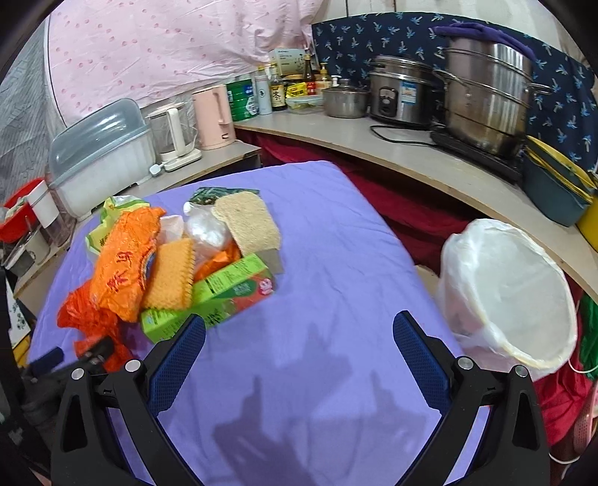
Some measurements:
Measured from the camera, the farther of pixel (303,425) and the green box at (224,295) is the green box at (224,295).
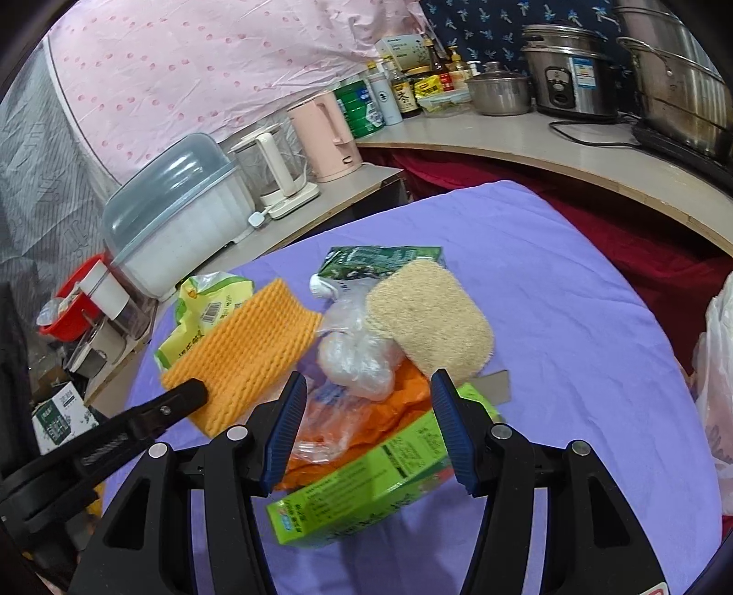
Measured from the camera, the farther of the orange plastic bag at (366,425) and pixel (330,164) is pixel (330,164).
